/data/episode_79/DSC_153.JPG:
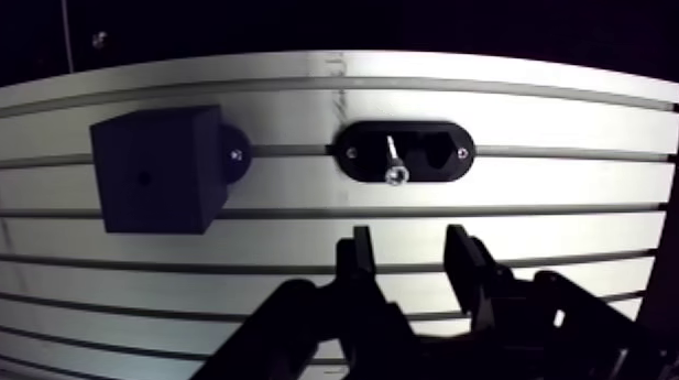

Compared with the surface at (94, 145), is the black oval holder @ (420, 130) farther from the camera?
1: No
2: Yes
2
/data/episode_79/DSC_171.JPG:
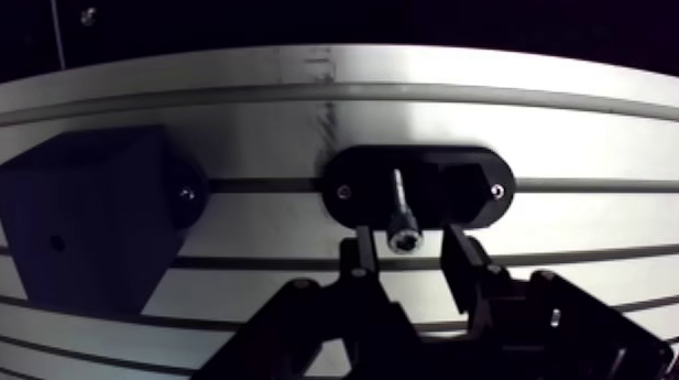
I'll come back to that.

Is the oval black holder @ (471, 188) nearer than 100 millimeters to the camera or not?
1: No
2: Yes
1
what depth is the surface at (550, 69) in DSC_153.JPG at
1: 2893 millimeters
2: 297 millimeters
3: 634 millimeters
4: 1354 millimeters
2
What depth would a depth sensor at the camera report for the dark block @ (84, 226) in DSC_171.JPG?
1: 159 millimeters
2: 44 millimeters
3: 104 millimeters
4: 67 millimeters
1
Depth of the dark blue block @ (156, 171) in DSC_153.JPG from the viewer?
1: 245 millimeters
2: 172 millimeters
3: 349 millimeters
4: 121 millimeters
1
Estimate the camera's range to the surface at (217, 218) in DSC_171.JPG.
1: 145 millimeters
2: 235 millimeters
2
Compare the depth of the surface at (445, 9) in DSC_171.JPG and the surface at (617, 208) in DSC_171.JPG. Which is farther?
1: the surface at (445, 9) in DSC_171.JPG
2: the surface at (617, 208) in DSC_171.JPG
2
